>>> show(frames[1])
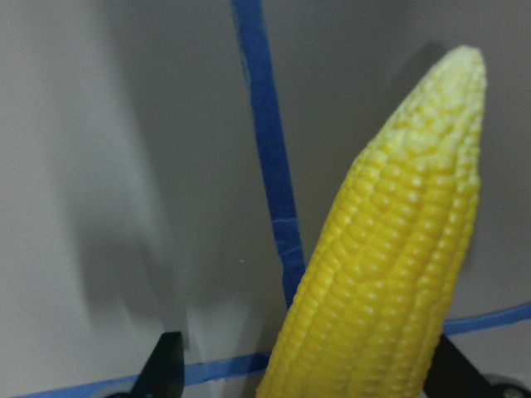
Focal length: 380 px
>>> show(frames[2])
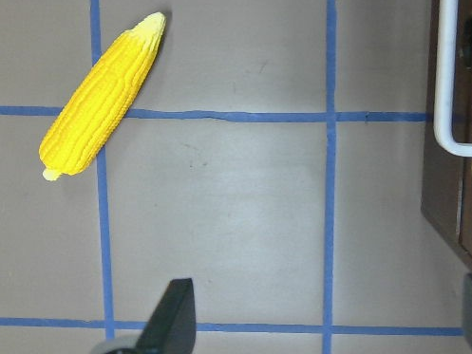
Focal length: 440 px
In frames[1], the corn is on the right.
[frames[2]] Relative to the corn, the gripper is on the right.
